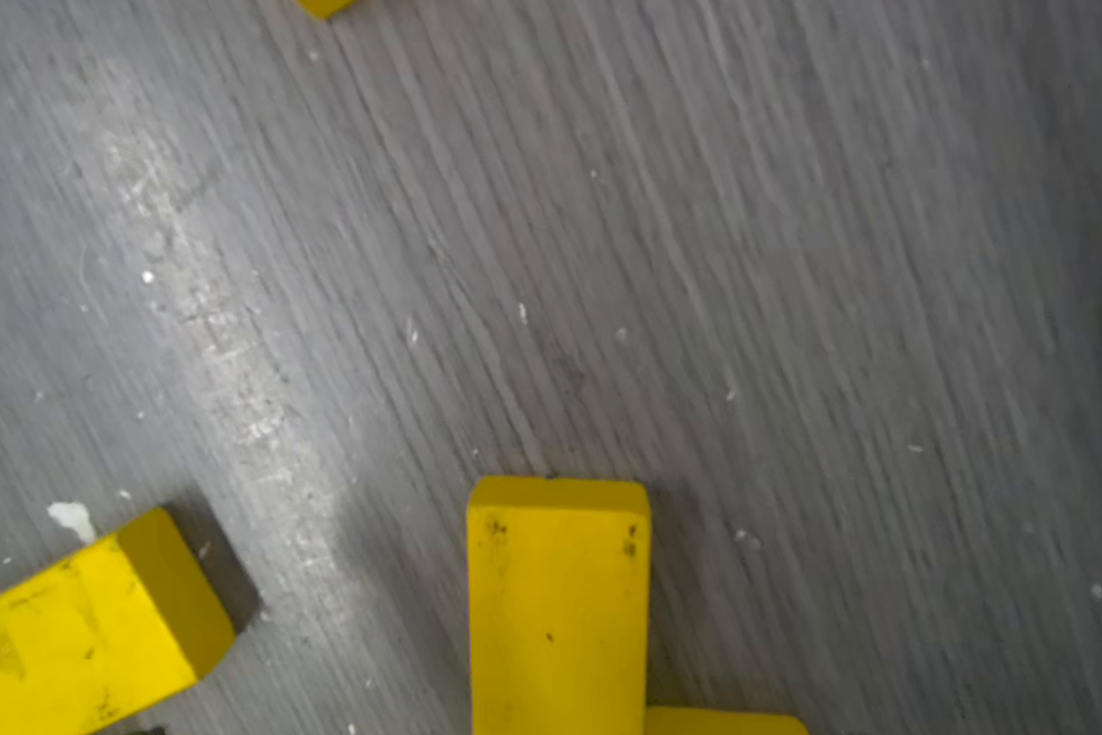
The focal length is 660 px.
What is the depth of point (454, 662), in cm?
12.9
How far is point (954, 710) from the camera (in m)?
0.119
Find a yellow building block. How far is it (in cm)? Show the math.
Location: (555, 536)
Opposite edges: (473, 726), (643, 726)
Size in pixels = 643 − 473 = 170 px
Actual size ≈ 2.9 cm
Depth = focal length × actual size ÷ size in pixels = 660 × 2.9 ÷ 170 = 11.3 cm
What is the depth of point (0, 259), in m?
0.123
